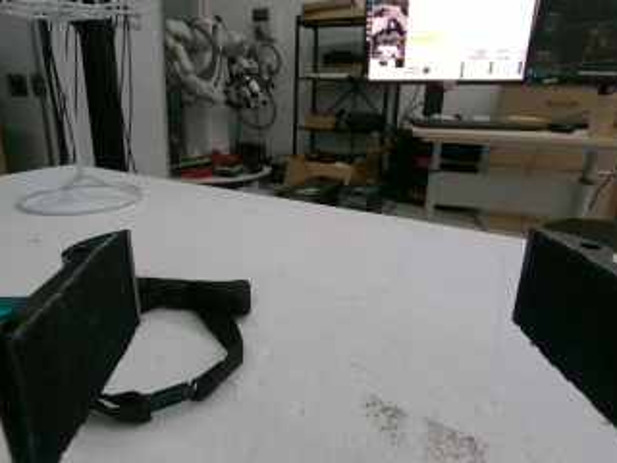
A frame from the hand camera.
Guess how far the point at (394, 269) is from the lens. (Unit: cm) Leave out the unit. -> 32.4
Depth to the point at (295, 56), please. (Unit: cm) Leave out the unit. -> 302.1
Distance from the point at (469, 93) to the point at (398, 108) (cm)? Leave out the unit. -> 51.0
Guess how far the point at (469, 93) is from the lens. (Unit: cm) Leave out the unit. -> 273.8
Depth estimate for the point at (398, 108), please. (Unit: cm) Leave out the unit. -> 307.8
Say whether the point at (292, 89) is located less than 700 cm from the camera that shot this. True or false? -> true
